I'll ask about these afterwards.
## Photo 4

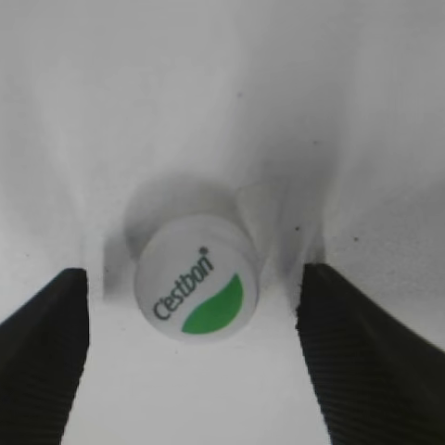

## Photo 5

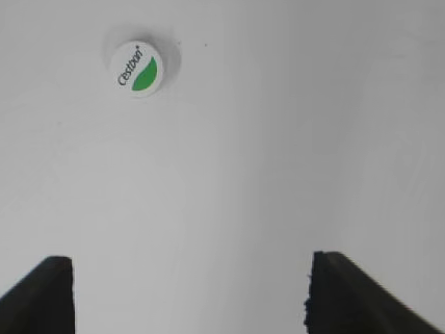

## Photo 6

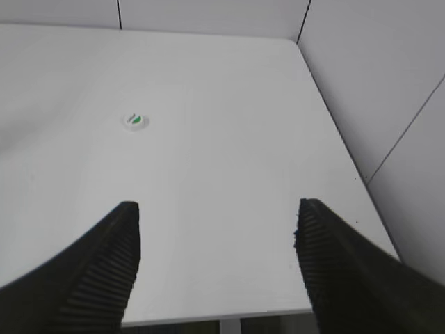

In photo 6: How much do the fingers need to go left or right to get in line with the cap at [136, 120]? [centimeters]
12 left

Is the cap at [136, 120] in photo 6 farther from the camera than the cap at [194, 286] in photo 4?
yes

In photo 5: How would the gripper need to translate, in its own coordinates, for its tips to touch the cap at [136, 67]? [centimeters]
3 left, 2 up and 18 forward

